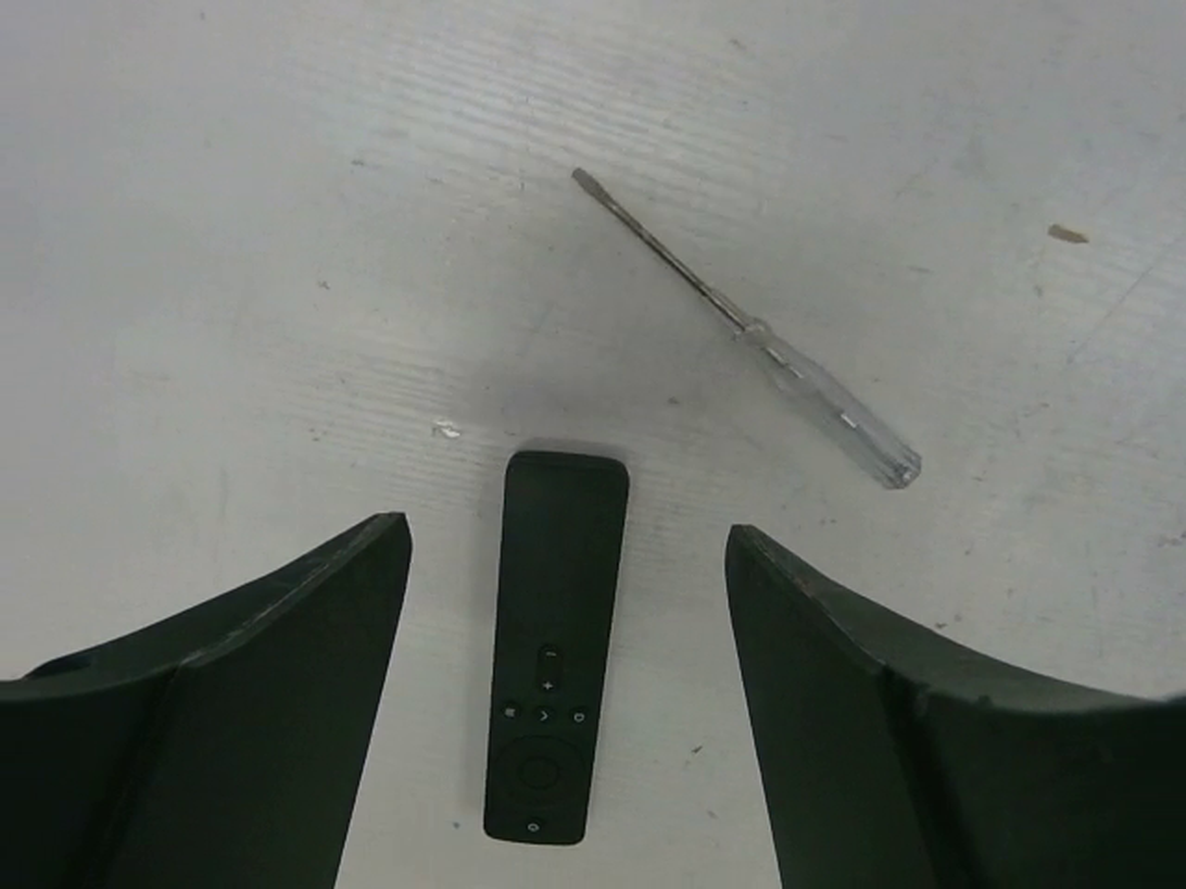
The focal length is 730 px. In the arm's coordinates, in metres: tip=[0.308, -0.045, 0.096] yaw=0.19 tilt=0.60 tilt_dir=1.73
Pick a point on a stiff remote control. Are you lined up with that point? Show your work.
Stiff remote control: at (566, 499)
Going straight down, the gripper lands at: (571, 431)
Offset right in the picture ≈ -0.001 m
Offset up in the picture ≈ -0.018 m
Picture right, in the arm's axes = (cos(yaw), sin(yaw)) = (cos(0.19), sin(0.19)) = (0.982, 0.189)
Picture up, in the arm's axes = (-sin(yaw), cos(yaw)) = (-0.189, 0.982)
Move = offset right · picture right + offset up · picture up = -0.001 · (0.982, 0.189) + (-0.018) · (-0.189, 0.982) = (0.002, -0.018) m
Goal = tip + move = (0.308, -0.045) + (0.002, -0.018) = (0.310, -0.063) m
Distance to move = √(0.002² + (-0.018)²) = 0.018 m
Lined up (within 0.02 m)? 0.018 < 0.02, so yes
